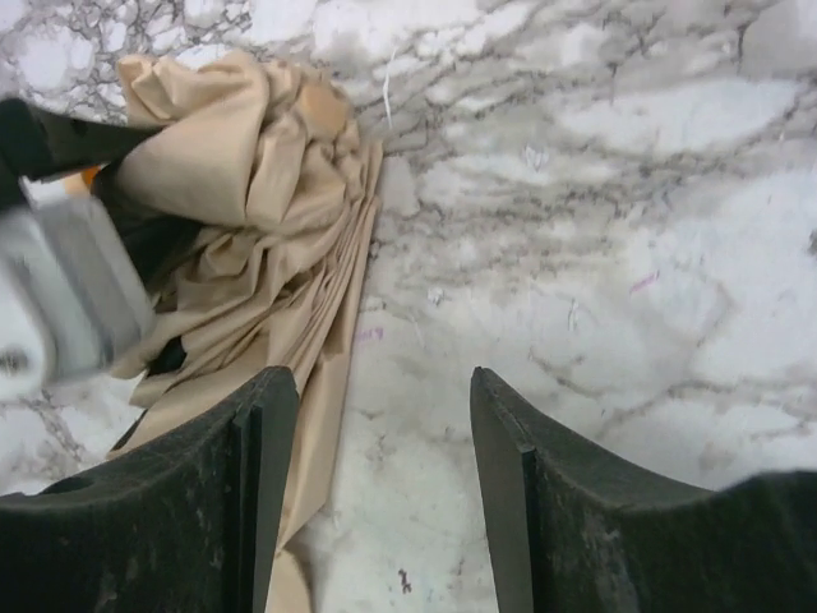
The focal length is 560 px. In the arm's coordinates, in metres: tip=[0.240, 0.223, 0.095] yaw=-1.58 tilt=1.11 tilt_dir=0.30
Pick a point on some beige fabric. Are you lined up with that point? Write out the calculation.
Beige fabric: pixel (259, 165)
Spot straight below the gripper: (500, 383)
Offset right in the image ≈ -0.066 m
Offset up in the image ≈ 0.082 m
Image right, in the arm's axes = (cos(yaw), sin(yaw)) = (cos(-1.58), sin(-1.58)) = (-0.009, -1.000)
Image up, in the arm's axes = (-sin(yaw), cos(yaw)) = (1.000, -0.009)
Move = offset right * image right + offset up * image up = -0.066 * (-0.009, -1.000) + 0.082 * (1.000, -0.009) = (0.083, 0.065) m
Target = tip + move = (0.240, 0.223) + (0.083, 0.065) = (0.323, 0.288) m
Length of the move = sqrt(0.083^2 + 0.065^2) = 0.105 m
Lined up (within 0.02 m)? 0.105 >= 0.02, so no
